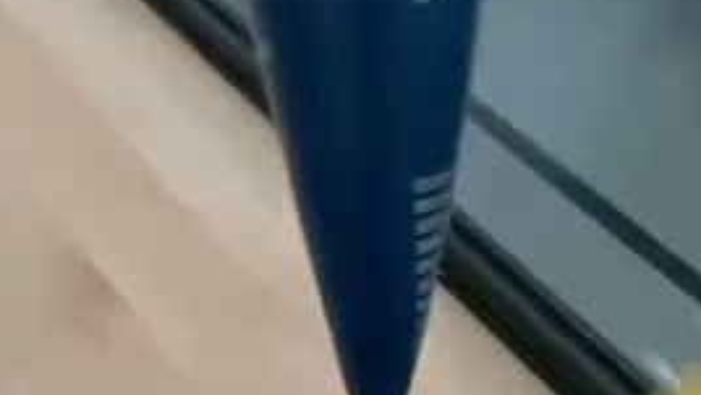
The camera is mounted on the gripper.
Question: Tell me how far into the scene the point at x=77, y=268 sits, measured from the camera. Use inches. Answer in JSON.
Answer: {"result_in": 12.2}

Question: What depth does the camera see the dark navy tube at x=362, y=71 at, in inches? Answer in JSON.
Answer: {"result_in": 3.5}

Question: Which is at a greater distance from the camera, the point at x=534, y=181 or the point at x=64, y=71? Answer in JSON.
Answer: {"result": "point at x=534, y=181"}

Question: For the point at x=595, y=30 and the point at x=129, y=377, whose distance to the camera is larger? Answer in JSON.
Answer: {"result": "point at x=595, y=30"}

Question: Kindly provide the distance between the dark navy tube at x=362, y=71 and the point at x=64, y=71. Use inches. Answer in JSON.
Answer: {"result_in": 13.1}

Question: Let me know whether the point at x=119, y=40 is farther from the camera than 20 inches. Answer in JSON.
Answer: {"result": false}

